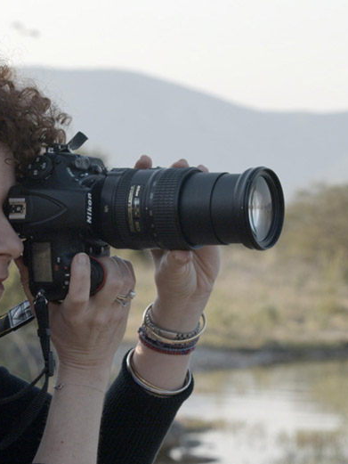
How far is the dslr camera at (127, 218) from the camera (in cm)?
220.4
